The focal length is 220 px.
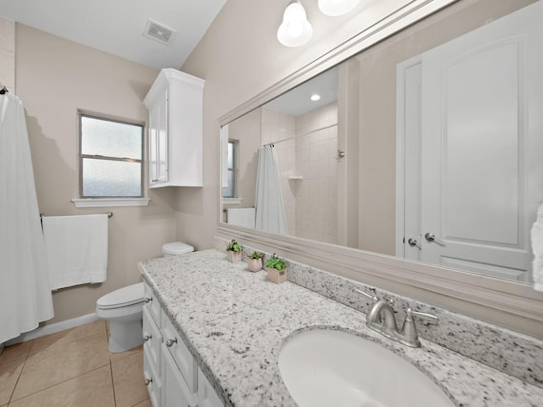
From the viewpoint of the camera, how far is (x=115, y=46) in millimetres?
2166

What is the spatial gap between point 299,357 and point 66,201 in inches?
100.0

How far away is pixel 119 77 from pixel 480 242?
314 cm

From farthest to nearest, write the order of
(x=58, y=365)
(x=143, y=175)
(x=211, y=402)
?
(x=143, y=175) → (x=58, y=365) → (x=211, y=402)

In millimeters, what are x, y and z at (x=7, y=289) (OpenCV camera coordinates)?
(-1883, 613, 1585)

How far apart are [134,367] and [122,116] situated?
2343 millimetres

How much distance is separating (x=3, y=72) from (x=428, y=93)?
9.93 feet

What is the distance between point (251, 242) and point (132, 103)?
7.13ft

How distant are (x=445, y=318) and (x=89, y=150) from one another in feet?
9.82

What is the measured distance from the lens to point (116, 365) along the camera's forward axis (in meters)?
1.65

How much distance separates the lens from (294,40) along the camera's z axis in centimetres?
103

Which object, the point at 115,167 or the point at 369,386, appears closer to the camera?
the point at 369,386

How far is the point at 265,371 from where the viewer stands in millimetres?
525

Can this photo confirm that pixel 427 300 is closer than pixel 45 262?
Yes

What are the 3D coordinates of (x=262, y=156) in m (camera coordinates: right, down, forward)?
(-0.05, -0.29, 1.35)

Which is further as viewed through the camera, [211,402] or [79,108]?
[79,108]

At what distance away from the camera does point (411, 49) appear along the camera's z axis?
27.5 inches

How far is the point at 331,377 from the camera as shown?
0.65 meters

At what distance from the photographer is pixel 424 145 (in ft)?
2.18

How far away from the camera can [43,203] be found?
200 cm

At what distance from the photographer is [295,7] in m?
0.96

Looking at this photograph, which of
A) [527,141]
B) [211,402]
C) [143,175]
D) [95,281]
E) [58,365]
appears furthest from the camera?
[143,175]

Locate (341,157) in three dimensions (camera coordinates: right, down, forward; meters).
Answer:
(0.29, -0.19, 0.89)
